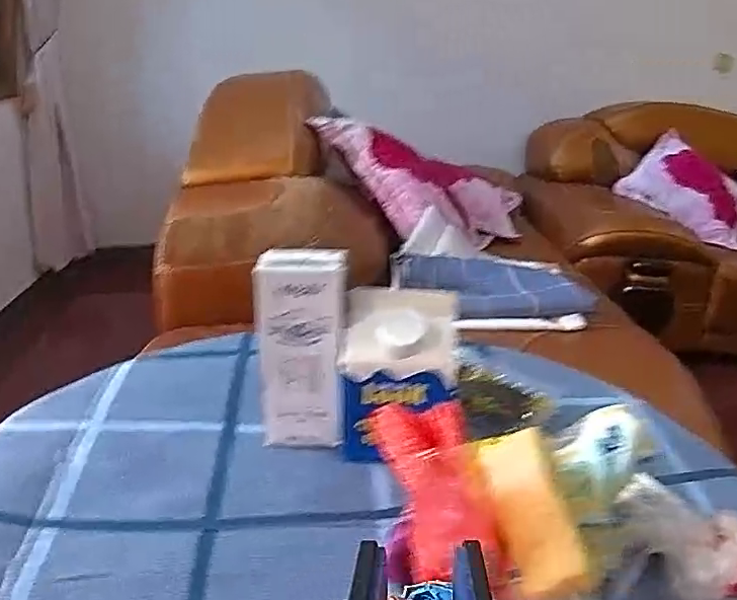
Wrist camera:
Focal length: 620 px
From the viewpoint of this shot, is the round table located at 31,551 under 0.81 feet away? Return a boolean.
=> false
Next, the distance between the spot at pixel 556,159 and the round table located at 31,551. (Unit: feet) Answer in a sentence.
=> That's roughly 7.6 feet.
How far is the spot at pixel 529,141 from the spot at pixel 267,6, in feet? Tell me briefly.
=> About 4.1 feet, straight-line.
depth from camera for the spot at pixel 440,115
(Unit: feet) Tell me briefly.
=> Estimated at 8.4 feet.
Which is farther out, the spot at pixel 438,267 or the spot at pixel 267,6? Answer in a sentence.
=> The farther one is the spot at pixel 267,6.
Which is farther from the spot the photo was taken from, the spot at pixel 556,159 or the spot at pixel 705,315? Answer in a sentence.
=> I'd go with the spot at pixel 556,159.
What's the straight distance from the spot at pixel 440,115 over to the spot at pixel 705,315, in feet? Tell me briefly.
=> 4.4 feet or so.
